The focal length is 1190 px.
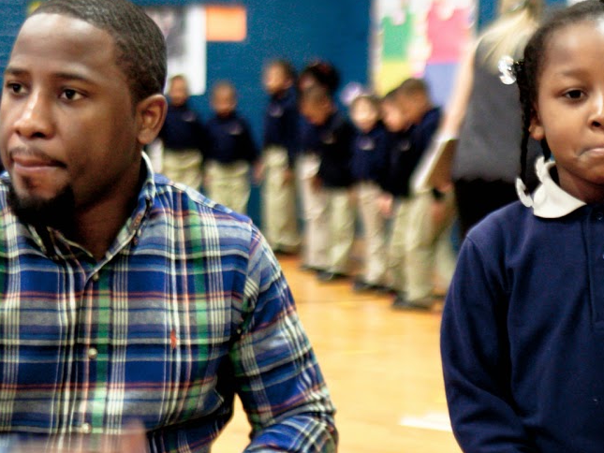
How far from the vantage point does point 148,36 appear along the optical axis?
173 centimetres

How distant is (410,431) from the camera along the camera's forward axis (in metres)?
4.67

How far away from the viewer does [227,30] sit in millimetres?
11364

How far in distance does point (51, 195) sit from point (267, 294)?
345mm

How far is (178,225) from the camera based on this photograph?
67.6 inches

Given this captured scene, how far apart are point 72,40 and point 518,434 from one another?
33.6 inches

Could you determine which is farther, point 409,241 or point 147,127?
point 409,241

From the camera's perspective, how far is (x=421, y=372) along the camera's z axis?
5.76m

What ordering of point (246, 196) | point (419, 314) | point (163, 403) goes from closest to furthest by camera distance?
point (163, 403) < point (419, 314) < point (246, 196)

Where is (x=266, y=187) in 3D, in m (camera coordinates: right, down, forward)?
(-0.32, -0.34, 10.50)

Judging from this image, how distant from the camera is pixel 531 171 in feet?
12.0

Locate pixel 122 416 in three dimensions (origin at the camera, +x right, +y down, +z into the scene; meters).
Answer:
(-0.24, 0.26, 1.60)

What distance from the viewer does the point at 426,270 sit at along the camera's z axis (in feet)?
25.3

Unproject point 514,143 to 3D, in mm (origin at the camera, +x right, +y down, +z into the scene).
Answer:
(802, -313, 4502)

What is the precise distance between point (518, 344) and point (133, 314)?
0.58m

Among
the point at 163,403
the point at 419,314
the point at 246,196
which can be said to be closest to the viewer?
the point at 163,403

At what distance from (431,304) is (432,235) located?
462 mm

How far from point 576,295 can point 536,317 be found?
0.07m

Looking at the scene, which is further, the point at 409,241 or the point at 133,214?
the point at 409,241

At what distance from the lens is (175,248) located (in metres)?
1.70

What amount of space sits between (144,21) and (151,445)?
0.61 metres

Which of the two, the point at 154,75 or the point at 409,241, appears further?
the point at 409,241

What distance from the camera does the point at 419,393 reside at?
5313 millimetres
